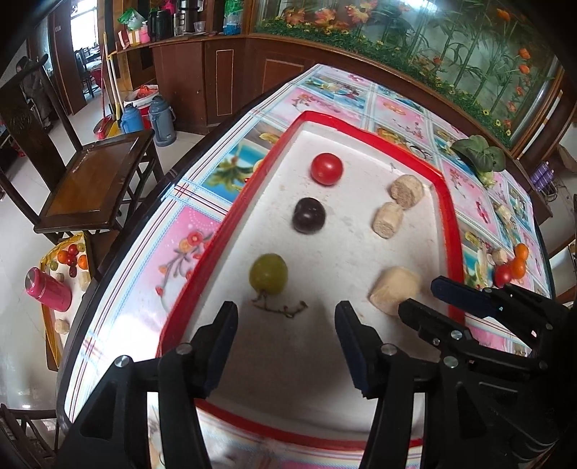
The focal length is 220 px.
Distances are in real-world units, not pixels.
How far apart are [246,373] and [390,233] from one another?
15.8 cm

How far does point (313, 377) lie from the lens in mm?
126

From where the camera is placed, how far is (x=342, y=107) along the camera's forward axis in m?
0.31

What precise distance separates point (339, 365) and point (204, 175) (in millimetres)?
185

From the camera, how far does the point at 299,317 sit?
144mm

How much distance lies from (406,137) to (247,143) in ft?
0.92

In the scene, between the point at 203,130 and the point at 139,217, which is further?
the point at 203,130

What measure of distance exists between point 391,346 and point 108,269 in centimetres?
18.4

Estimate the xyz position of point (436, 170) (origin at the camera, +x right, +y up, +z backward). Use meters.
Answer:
(0.190, 0.097, -0.218)

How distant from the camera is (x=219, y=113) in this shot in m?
1.21

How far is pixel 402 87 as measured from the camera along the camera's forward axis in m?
0.80

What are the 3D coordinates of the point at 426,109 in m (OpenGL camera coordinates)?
(0.343, 0.337, -0.379)

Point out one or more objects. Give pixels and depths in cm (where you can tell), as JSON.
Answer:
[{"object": "red tomato", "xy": [326, 168], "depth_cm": 18.6}, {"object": "wooden chair", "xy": [97, 180]}, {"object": "dark plum", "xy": [308, 215], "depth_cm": 15.9}, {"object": "stem", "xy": [282, 311], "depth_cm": 14.5}, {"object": "red-rimmed white tray", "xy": [445, 201], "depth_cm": 20.7}]

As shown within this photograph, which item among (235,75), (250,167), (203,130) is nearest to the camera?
(250,167)

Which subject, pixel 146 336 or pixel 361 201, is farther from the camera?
pixel 361 201

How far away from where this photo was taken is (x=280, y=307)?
0.15 metres

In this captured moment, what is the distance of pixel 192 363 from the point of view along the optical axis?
69mm

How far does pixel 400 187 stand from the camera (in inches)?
7.61
